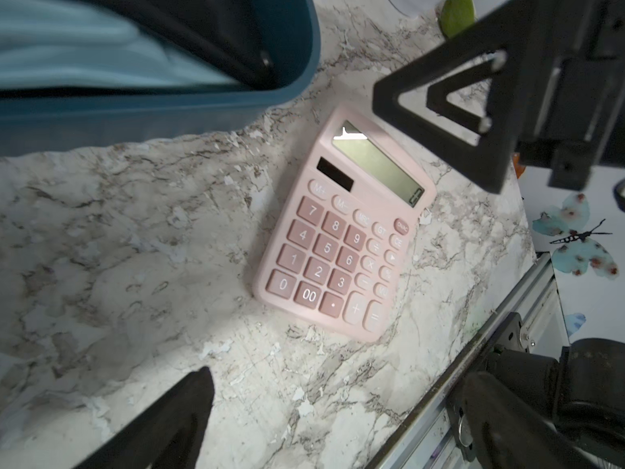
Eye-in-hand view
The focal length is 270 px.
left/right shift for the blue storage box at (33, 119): Left by 9.4 cm
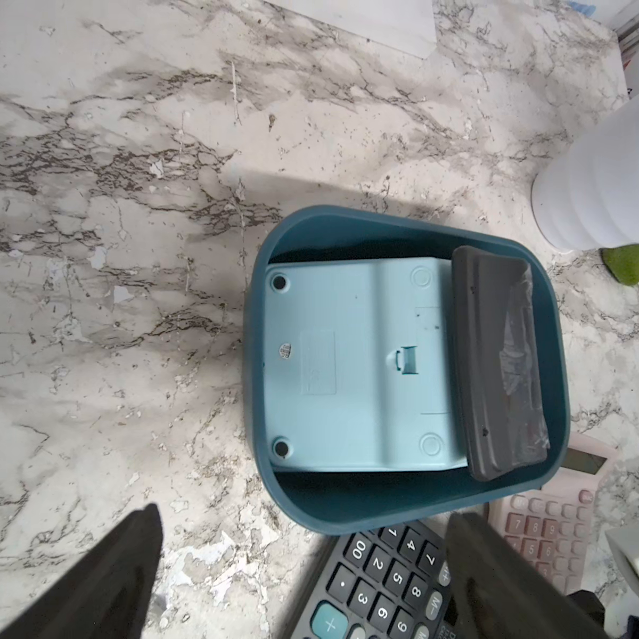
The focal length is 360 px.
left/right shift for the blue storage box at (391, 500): Right by 5.3 cm
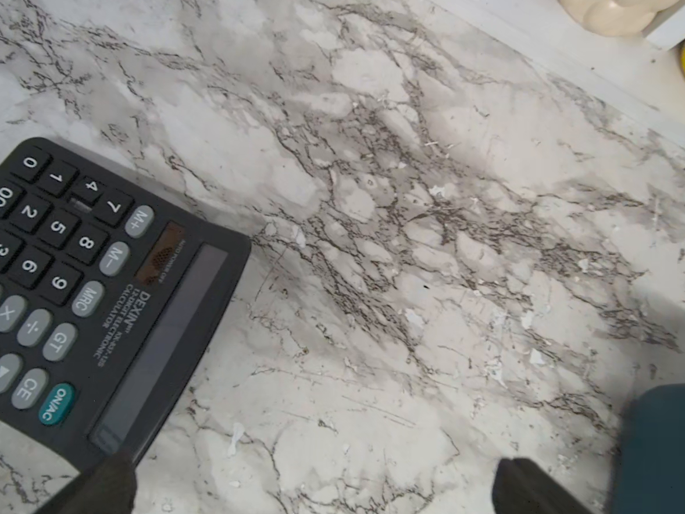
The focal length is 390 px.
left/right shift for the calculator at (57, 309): Left by 12.3 cm
